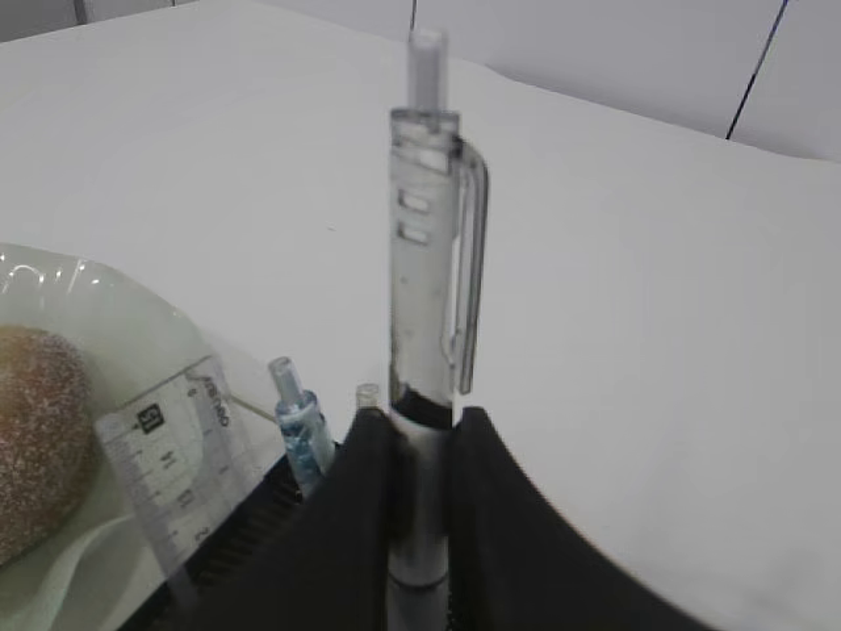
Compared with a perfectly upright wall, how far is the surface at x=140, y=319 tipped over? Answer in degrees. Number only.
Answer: 44
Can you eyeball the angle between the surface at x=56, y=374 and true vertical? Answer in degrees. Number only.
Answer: 48
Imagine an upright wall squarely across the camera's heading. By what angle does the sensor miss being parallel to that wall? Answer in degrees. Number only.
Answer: 38
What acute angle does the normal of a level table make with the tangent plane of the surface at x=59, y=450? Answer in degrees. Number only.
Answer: 11
